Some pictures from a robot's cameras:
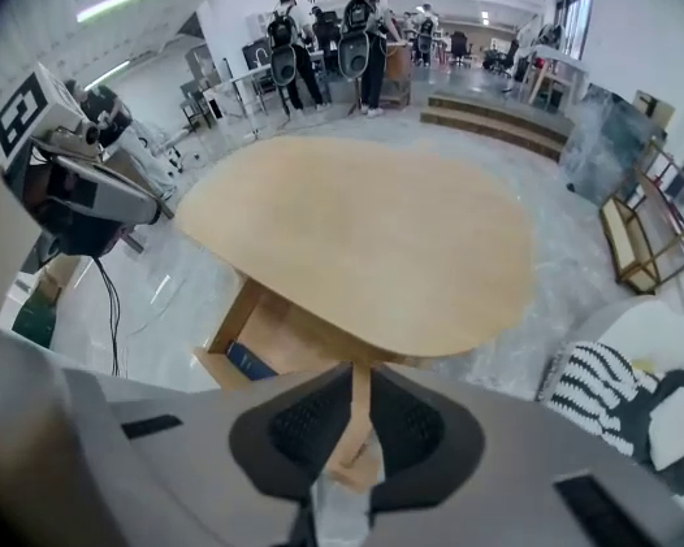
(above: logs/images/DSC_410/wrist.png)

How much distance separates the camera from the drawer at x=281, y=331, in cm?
I'd estimate 39.0 centimetres.
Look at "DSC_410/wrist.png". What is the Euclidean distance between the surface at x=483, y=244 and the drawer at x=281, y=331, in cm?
approx 40.7 centimetres
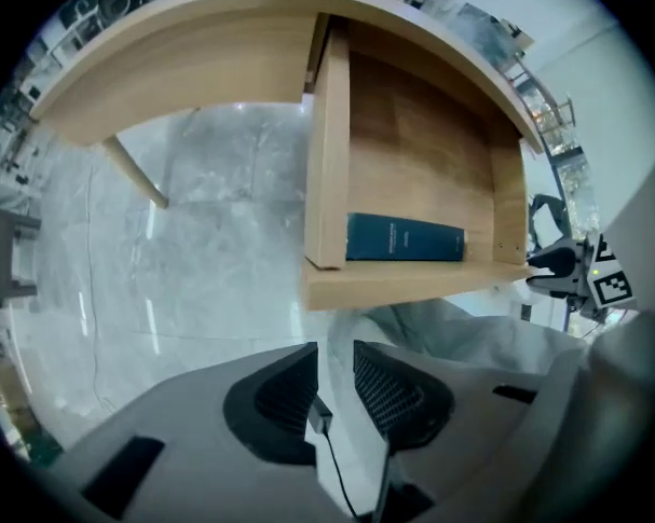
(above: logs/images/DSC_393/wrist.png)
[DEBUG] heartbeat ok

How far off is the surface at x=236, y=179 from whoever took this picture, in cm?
Looks like 42.0 centimetres.
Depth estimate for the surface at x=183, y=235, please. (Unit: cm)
The camera is 38.0 centimetres from the surface at x=183, y=235.
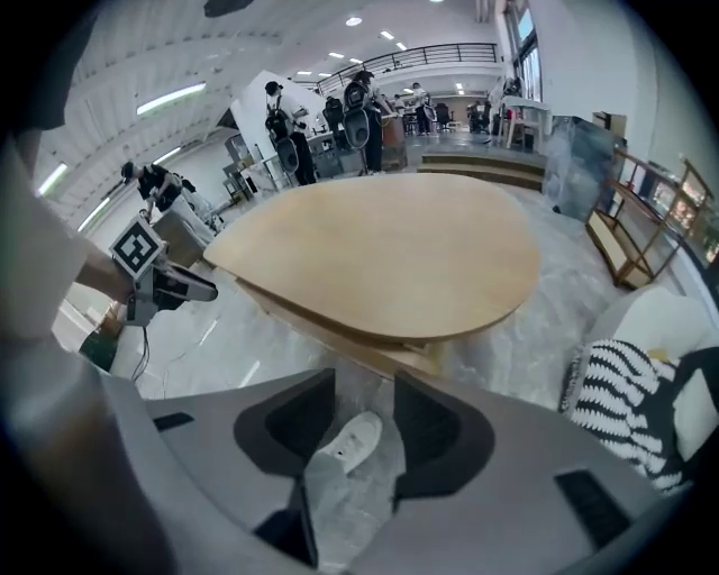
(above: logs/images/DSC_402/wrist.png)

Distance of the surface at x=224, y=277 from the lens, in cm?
Maybe 122.8 centimetres.
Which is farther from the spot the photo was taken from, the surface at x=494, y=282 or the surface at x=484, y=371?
That would be the surface at x=484, y=371.
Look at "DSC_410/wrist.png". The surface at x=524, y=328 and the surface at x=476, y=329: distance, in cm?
Approximately 62.0 centimetres.
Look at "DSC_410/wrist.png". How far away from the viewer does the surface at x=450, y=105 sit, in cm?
Around 143.8 centimetres.
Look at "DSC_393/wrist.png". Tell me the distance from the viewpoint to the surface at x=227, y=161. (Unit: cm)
Roughly 41.3 centimetres from the viewpoint.
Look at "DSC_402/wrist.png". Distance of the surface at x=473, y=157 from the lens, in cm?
Depth: 146.6 centimetres.
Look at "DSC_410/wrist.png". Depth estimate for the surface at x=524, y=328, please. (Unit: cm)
I'd estimate 54.7 centimetres.
